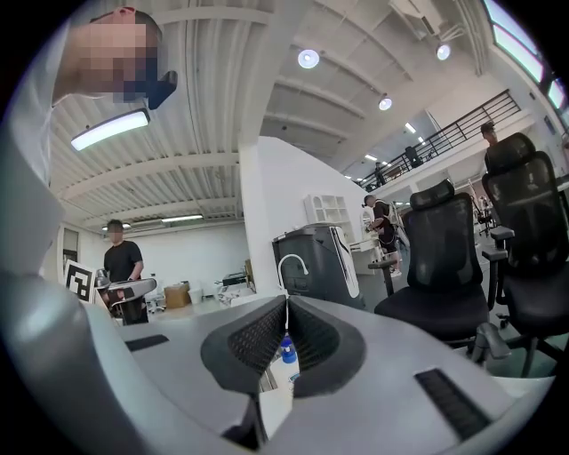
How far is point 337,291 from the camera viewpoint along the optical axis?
111.7cm

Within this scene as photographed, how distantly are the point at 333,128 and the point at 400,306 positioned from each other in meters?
7.543

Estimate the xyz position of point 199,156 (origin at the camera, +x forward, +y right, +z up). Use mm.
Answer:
(1791, -1428, 1157)

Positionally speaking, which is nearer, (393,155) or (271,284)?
(271,284)

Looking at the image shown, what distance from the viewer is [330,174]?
342.1cm

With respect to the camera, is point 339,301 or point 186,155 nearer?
point 339,301

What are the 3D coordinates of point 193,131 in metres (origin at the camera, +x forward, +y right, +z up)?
(1.347, -1.272, 1.312)

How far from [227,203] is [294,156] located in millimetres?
2185

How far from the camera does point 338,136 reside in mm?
5762

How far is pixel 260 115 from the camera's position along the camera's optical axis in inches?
48.63

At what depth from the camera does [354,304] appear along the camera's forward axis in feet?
3.866

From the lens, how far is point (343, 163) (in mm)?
6249

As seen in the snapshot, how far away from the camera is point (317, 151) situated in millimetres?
6072

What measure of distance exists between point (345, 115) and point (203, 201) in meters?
6.855

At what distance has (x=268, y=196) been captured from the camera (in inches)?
97.76

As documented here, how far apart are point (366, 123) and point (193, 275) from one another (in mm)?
9419

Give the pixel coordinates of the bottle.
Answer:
(286, 348)

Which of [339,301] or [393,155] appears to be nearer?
[339,301]
